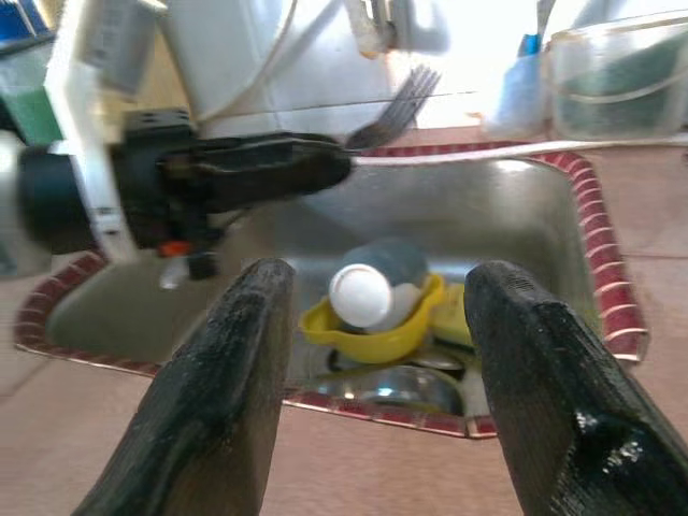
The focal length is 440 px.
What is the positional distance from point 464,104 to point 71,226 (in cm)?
44.4

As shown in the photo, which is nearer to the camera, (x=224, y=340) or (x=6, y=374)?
(x=224, y=340)

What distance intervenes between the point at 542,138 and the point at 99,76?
0.398 m

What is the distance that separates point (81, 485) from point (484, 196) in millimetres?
407

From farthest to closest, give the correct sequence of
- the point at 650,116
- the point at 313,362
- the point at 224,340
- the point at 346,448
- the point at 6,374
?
the point at 313,362, the point at 650,116, the point at 6,374, the point at 346,448, the point at 224,340

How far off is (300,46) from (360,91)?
0.091m

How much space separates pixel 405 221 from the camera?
50.6cm

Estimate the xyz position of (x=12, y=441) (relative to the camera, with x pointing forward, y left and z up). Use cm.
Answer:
(21.9, 16.9, -9.5)

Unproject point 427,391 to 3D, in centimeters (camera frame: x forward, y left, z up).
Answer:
(35.6, -6.8, -11.4)

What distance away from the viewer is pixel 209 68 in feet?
1.896

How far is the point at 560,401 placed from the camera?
0.060 m

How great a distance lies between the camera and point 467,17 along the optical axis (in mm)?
453

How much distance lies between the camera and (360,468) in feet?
0.568

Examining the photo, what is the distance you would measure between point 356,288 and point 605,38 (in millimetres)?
283

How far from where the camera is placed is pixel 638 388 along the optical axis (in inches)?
2.36

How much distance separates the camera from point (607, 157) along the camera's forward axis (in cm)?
37.3

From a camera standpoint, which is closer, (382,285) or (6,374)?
(6,374)

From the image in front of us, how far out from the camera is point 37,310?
0.333 m

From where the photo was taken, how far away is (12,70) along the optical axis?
1.177ft

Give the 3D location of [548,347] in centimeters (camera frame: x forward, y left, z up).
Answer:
(6.5, -3.1, -1.4)

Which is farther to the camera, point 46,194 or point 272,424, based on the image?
point 46,194

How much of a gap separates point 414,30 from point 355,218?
0.220 m

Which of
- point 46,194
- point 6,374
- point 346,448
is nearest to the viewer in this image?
point 46,194
